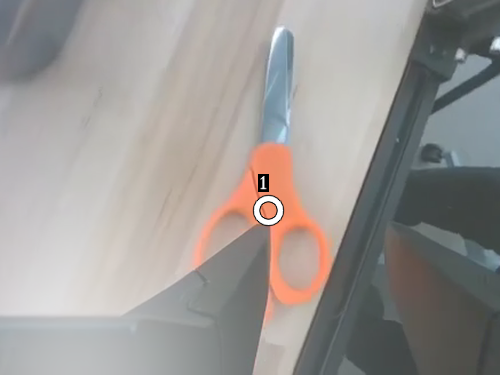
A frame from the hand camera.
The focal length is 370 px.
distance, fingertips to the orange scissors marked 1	0.052 metres
